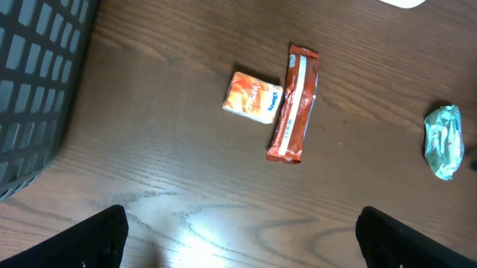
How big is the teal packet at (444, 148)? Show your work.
Real span ≈ 12.2 cm
Edge pixels: (443, 106), (445, 179)
Apparent span = √((445 − 443)² + (179 − 106)²) = 73 px
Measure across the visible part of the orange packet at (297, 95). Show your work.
Real span ≈ 17.1 cm
Edge pixels: (283, 161), (307, 49)
Apparent span = √((307 − 283)² + (161 − 49)²) = 115 px
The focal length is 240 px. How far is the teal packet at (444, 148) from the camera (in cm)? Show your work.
Depth = focal length × real span ÷ apparent span = 240 × 12.2 ÷ 73 = 40.1 cm
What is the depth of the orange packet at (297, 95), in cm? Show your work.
Depth = focal length × real span ÷ apparent span = 240 × 17.1 ÷ 115 = 35.7 cm
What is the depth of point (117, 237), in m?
0.095
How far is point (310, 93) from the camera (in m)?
0.339
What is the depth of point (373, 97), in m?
0.391
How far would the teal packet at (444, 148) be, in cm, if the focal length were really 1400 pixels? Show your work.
Depth = focal length × real span ÷ apparent span = 1400 × 12.2 ÷ 73 = 234.0 cm
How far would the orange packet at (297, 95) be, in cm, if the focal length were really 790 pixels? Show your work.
Depth = focal length × real span ÷ apparent span = 790 × 17.1 ÷ 115 = 117.5 cm
